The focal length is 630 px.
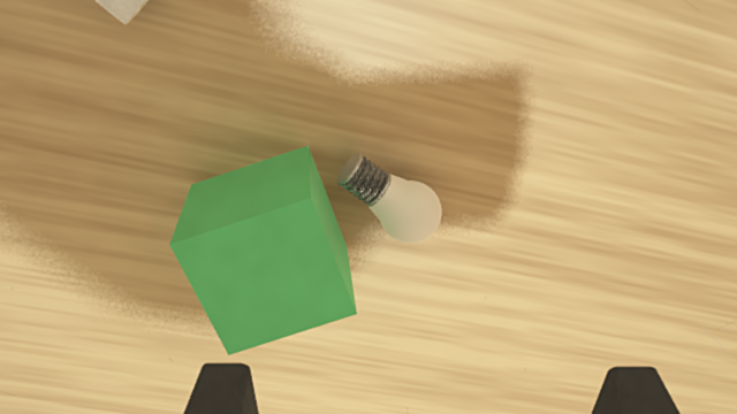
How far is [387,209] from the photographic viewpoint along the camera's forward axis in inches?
8.70

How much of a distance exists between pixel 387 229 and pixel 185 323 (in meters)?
0.094

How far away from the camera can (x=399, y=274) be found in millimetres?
256

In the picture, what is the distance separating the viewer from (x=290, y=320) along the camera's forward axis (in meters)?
0.206

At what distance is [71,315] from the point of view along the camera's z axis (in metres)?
0.249

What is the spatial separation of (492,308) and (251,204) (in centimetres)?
12.2

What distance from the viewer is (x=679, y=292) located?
27.5 cm

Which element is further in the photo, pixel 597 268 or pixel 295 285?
pixel 597 268

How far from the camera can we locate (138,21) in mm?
204

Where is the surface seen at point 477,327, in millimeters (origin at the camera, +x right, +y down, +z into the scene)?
(47, 52, 272)

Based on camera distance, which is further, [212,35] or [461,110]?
[461,110]

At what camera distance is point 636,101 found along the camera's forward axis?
234mm

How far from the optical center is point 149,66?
0.210 meters

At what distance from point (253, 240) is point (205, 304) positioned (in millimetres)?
28

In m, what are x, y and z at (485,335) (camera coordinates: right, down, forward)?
(0.051, 0.056, 0.274)

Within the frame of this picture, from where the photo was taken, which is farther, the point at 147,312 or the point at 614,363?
the point at 614,363

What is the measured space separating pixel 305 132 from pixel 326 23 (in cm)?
3.9

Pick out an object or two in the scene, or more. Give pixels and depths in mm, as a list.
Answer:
- bulb [393,199]: 220 mm
- cube [265,252]: 194 mm
